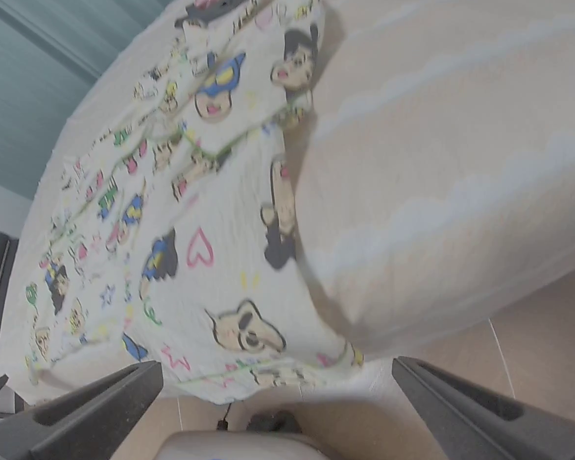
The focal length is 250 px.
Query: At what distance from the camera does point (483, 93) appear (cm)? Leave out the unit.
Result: 10.6
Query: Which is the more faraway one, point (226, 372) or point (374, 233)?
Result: point (226, 372)
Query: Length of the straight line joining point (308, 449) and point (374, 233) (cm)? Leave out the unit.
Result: 30.5
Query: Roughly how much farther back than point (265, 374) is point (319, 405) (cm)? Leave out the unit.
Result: 31.6
